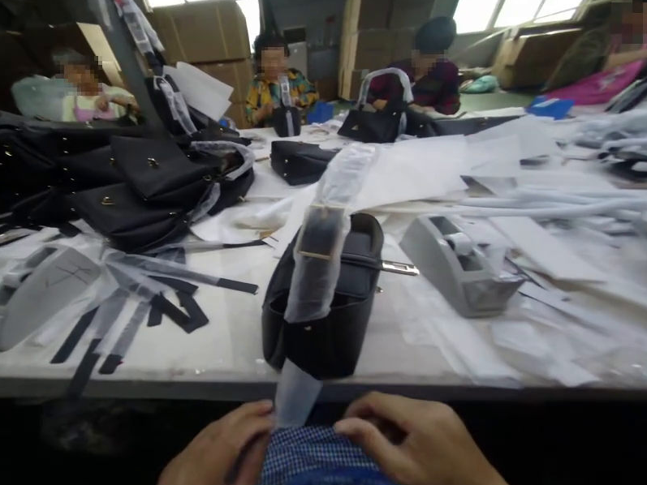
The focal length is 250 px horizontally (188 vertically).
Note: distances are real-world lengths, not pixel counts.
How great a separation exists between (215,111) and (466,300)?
867 millimetres

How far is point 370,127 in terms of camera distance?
111.8 centimetres

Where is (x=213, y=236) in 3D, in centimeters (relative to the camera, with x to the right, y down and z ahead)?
(-25.6, -1.9, 55.0)

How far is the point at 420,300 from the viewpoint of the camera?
0.43 metres

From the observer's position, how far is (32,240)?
49.9 cm

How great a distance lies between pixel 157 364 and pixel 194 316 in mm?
97

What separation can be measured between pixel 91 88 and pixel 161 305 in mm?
1760

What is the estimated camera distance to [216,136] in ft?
3.24

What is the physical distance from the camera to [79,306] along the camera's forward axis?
0.37 m

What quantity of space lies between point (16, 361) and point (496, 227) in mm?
907

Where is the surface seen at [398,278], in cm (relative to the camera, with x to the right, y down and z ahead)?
(12.7, 8.4, 47.5)

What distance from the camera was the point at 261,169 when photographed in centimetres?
83.7

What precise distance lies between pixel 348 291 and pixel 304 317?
3.37 inches

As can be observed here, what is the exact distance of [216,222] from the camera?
577 millimetres

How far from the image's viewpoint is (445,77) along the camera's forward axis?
1.45 metres

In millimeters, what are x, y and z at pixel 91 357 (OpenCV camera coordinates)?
(-334, 222, 306)

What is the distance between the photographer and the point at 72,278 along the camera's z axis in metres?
0.39

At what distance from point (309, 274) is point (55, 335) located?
47.7 cm
